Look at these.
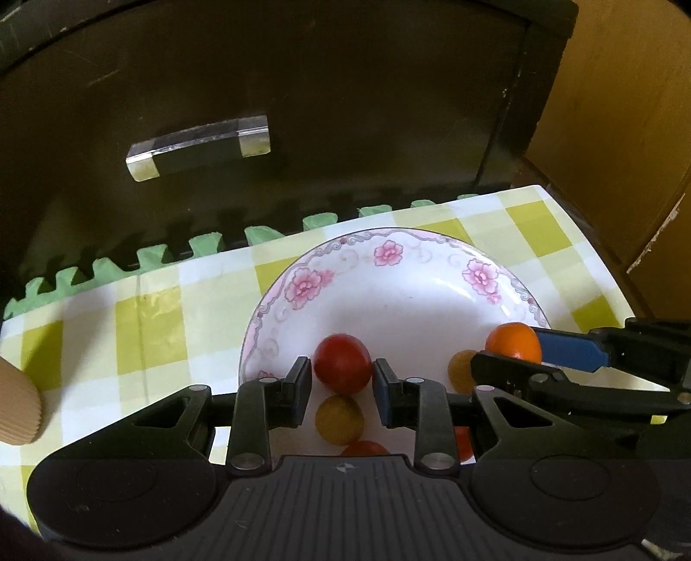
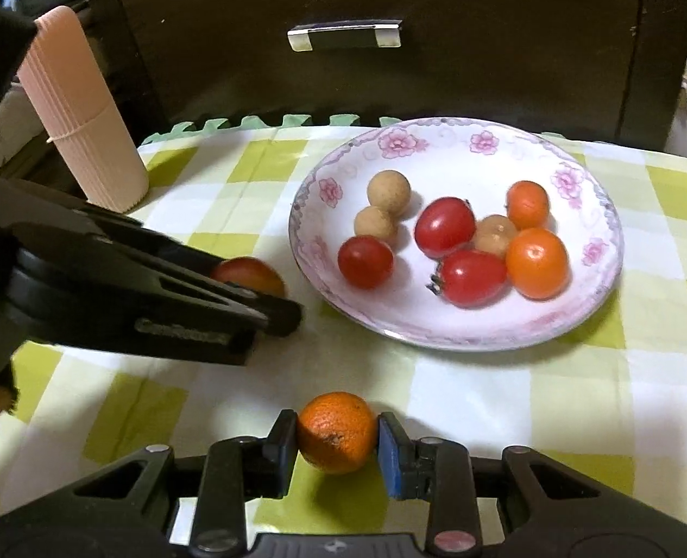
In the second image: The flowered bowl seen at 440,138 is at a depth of 26.8 cm.
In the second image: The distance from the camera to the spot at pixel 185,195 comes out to 31.3 cm.
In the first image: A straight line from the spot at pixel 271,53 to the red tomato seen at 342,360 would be 17.1 cm long.
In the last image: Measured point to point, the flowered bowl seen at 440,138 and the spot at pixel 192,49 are 25.7 cm apart.
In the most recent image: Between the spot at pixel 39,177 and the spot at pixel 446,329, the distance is 41.1 cm.
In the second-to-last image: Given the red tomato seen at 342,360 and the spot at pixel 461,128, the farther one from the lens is the spot at pixel 461,128.
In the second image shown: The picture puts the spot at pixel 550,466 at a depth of 7.4 cm.
